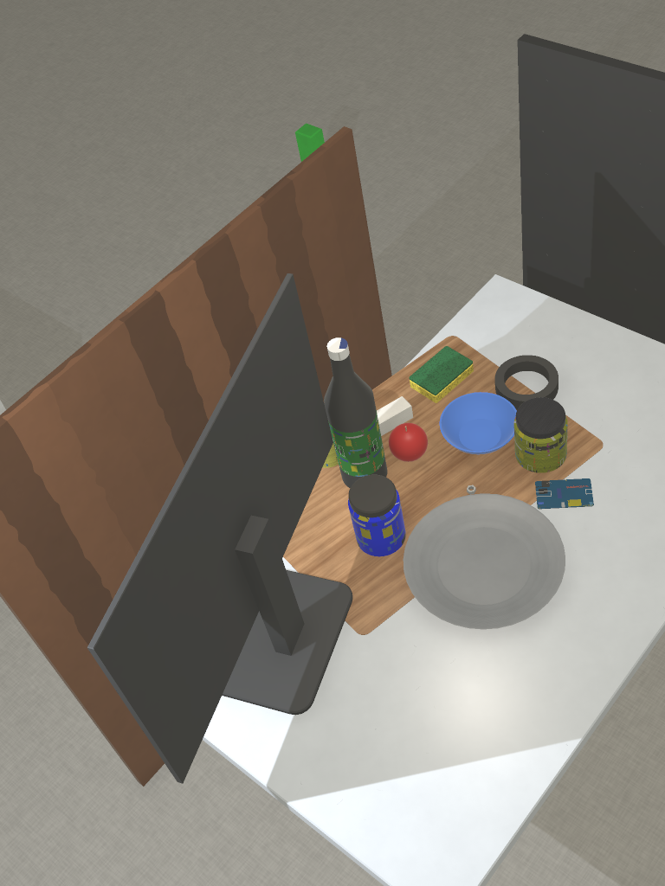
Input: Tell me: the bottle @ 352,419 or the spot at pixel 326,379, which is nearer the camera? Tell me briefly.
Output: It looks like the bottle @ 352,419 is nearer.
Input: Tell me: the spot at pixel 545,546 or the spot at pixel 200,425, which is nearer the camera? Tell me briefly.
Output: It looks like the spot at pixel 545,546 is nearer.
Input: Tell me: the bowl @ 478,422 or the spot at pixel 198,95, which is nearer the camera? Tell me briefly.
Output: It looks like the bowl @ 478,422 is nearer.
Input: Tell me: the sponge @ 441,374 or the spot at pixel 44,134, which is nearer the camera? Tell me briefly.
Output: It looks like the sponge @ 441,374 is nearer.
Input: Tell me: the spot at pixel 537,721 or the spot at pixel 422,441, which is nearer the camera? Tell me briefly.
Output: It looks like the spot at pixel 537,721 is nearer.
